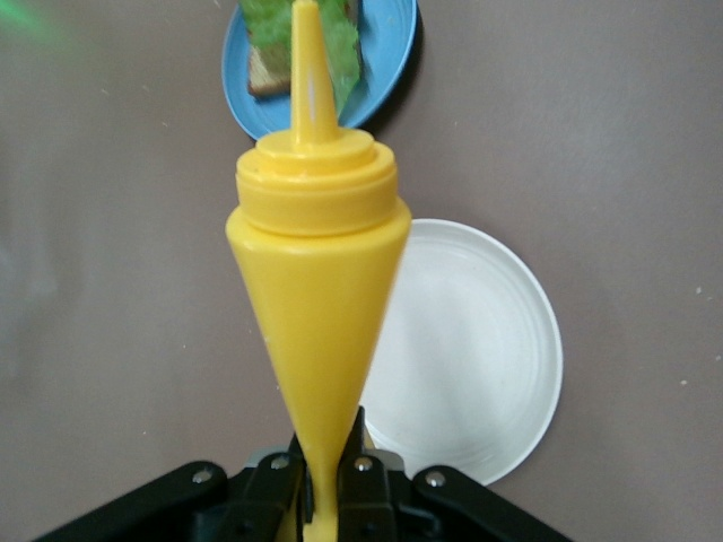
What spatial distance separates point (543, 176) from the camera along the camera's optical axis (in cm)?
31.0

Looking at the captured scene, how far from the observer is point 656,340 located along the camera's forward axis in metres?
0.278

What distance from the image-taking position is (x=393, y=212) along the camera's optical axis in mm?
99

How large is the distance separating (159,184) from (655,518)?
51.6 centimetres

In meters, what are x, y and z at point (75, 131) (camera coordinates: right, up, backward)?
(-0.355, 0.174, -0.532)

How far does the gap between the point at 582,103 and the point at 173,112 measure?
395 mm

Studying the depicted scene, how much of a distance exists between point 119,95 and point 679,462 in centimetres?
62.4

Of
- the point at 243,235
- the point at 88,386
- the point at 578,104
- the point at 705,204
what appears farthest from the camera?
the point at 88,386

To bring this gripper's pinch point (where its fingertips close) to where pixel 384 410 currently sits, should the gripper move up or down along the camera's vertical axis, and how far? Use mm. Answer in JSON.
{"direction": "down", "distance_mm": 50}

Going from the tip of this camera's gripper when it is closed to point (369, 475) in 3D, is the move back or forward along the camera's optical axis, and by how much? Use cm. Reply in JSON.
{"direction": "back", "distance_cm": 5.2}

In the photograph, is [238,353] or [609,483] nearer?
[609,483]

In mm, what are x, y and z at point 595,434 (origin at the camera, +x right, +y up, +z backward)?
(155, -108, -291)

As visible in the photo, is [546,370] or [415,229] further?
[415,229]

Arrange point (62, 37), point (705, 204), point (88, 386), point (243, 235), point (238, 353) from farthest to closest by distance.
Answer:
point (62, 37) > point (88, 386) > point (238, 353) > point (705, 204) > point (243, 235)

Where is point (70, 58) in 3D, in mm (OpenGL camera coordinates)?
(-366, 268, -540)

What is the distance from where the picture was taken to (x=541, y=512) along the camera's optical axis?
0.995ft

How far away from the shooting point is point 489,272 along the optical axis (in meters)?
0.313

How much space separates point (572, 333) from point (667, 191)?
0.360 feet

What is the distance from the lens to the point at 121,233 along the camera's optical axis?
0.493 meters

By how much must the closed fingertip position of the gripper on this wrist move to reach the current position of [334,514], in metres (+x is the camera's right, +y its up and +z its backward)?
(0.002, -0.010, 0.038)

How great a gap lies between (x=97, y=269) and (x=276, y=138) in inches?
19.85

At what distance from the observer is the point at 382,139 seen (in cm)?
36.3

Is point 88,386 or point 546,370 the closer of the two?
point 546,370

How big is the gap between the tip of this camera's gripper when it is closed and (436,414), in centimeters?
18.5

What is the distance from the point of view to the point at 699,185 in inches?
10.70

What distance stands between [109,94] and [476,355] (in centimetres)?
50.4

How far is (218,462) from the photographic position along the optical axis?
42.5cm
